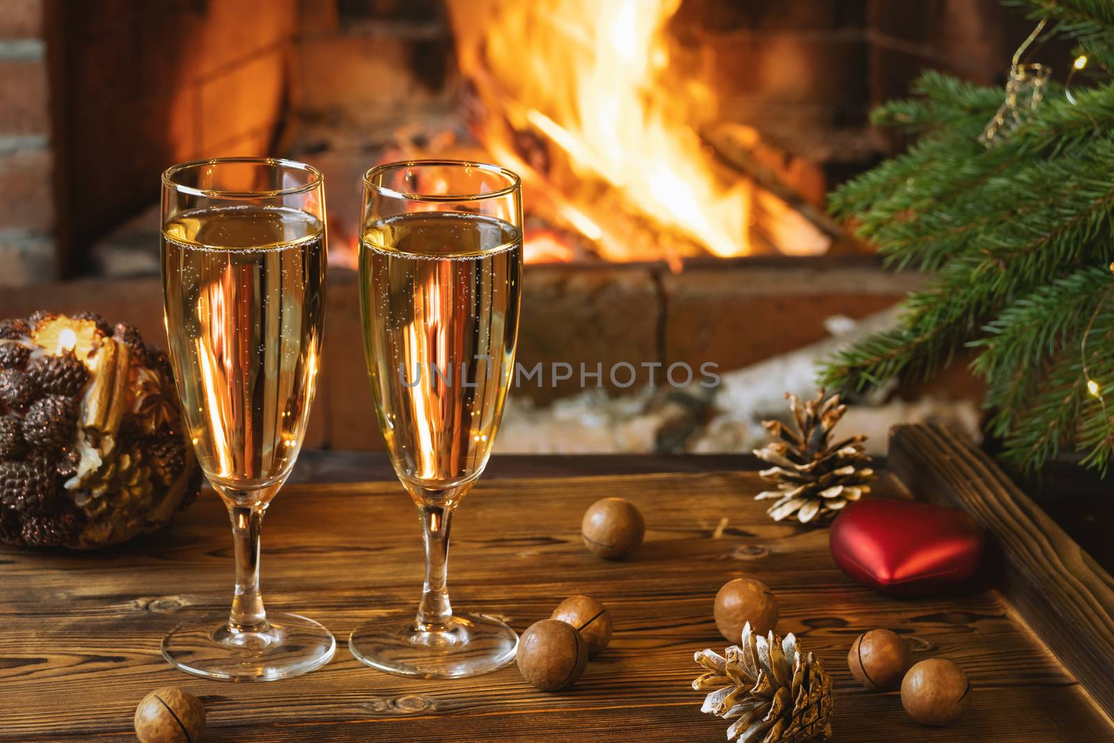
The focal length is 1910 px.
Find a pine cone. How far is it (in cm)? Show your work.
Location: (813, 462)
Endpoints: (810, 520), (821, 390)
Span in the image = sqrt((821 - 810)^2 + (520 - 390)^2) = 130 px
Actual span ≈ 5.8 cm
Depth = focal length * actual span / span in the image = 1910 * 5.8 / 130 = 85.2 cm
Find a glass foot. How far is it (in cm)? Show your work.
Location: (250, 647)
Endpoints: (163, 650), (334, 645)
Span in the image = sqrt((334 - 163)^2 + (650 - 645)^2) = 171 px
Actual span ≈ 6.4 cm
Depth = focal length * actual span / span in the image = 1910 * 6.4 / 171 = 71.5 cm
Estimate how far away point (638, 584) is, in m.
0.773
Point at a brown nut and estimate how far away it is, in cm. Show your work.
Location: (551, 655)
Endpoints: (540, 620), (564, 689)
Span in the image = sqrt((564 - 540)^2 + (689 - 620)^2) = 73 px
Actual span ≈ 2.6 cm
Depth = focal length * actual span / span in the image = 1910 * 2.6 / 73 = 68.0 cm
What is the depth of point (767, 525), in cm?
83.2
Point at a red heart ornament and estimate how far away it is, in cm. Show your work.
Location: (906, 546)
Endpoints: (829, 540), (982, 553)
Span in the image = sqrt((982 - 829)^2 + (553 - 540)^2) = 154 px
Actual span ≈ 6.1 cm
Depth = focal length * actual span / span in the image = 1910 * 6.1 / 154 = 75.7 cm
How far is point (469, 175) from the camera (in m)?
0.694
